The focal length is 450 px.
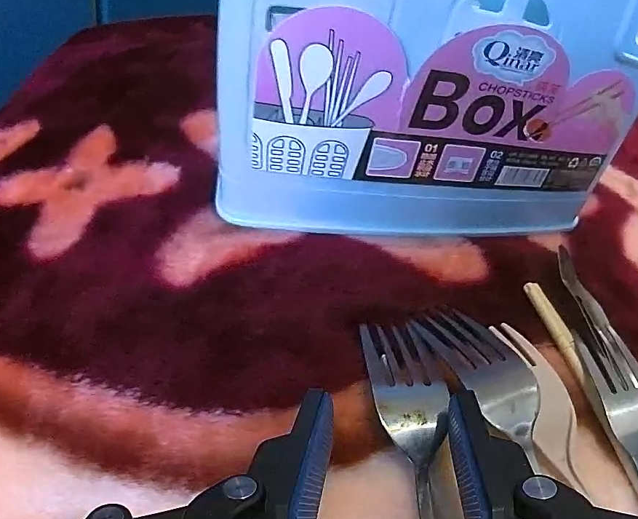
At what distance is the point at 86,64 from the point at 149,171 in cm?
16.7

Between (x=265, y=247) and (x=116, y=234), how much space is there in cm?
6.5

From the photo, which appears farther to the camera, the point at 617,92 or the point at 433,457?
the point at 617,92

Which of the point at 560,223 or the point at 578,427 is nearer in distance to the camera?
the point at 578,427

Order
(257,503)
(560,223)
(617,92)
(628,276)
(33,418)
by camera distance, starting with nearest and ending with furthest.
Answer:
(257,503) → (33,418) → (617,92) → (628,276) → (560,223)

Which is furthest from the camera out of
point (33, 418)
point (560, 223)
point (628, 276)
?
point (560, 223)

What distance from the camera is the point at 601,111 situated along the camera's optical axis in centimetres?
15.7

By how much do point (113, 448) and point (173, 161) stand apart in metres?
0.145

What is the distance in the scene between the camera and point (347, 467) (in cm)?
11.8

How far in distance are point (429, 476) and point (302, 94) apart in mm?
128

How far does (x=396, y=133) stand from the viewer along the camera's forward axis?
160 millimetres

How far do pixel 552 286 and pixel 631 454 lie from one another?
0.082 metres

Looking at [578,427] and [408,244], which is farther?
[408,244]

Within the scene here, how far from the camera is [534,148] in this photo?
0.556ft

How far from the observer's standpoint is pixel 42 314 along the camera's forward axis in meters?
0.141

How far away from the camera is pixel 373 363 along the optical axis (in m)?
0.137

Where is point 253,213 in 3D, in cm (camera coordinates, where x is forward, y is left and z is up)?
(19.0, 2.8, 1.9)

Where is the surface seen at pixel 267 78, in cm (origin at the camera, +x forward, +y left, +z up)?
(14.3, 1.9, 6.1)

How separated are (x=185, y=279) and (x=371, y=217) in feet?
0.264

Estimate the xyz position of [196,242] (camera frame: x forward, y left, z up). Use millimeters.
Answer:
(178, 50, 7)

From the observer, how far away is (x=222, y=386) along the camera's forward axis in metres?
0.132

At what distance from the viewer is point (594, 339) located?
14.8 cm

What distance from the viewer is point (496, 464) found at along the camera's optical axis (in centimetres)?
8.0
